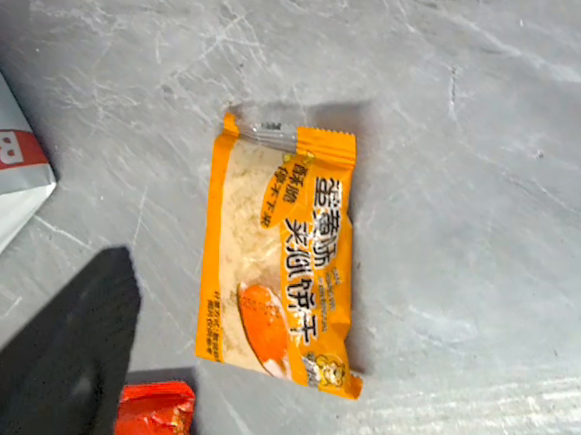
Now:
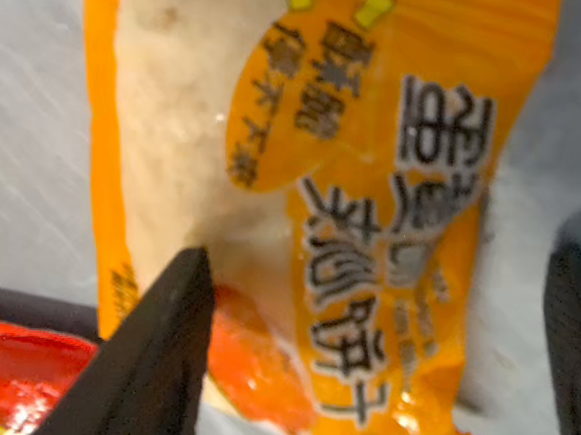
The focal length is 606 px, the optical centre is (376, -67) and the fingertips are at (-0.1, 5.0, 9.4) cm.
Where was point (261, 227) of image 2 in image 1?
[270, 246]
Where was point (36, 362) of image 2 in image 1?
[149, 407]
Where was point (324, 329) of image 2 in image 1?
[291, 288]
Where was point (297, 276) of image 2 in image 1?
[282, 266]
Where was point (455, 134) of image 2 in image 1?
[330, 194]
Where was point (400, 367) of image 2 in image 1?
[320, 312]
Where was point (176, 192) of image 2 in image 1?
[241, 241]
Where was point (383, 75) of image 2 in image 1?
[309, 178]
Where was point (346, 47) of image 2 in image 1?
[299, 171]
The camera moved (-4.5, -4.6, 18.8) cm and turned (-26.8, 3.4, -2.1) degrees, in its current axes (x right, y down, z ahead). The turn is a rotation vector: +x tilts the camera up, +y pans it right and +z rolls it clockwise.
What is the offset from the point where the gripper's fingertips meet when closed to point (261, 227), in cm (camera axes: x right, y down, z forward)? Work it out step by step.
Same point in image 1: (270, 246)
Lens distortion: small, but non-square pixels can throw off triangulation
Estimated depth ≈ 8.7 cm
Right of the camera ≈ -1.7 cm
Down from the camera ≈ 4.0 cm
Offset = (right, down, depth) - fingertips = (-1.7, 4.0, 8.7) - (-0.1, 5.0, 9.4) = (-1.6, -1.0, -0.7) cm
Between the fingers? maybe
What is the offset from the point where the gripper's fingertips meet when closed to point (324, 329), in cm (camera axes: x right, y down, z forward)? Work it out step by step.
Same point in image 1: (291, 288)
Lens distortion: small, but non-square pixels can throw off triangulation
Estimated depth ≈ 8.9 cm
Right of the camera ≈ -0.8 cm
Down from the camera ≈ 5.5 cm
Offset = (right, down, depth) - fingertips = (-0.8, 5.5, 8.9) - (-0.1, 5.0, 9.4) = (-0.7, 0.5, -0.5) cm
Between the fingers? yes
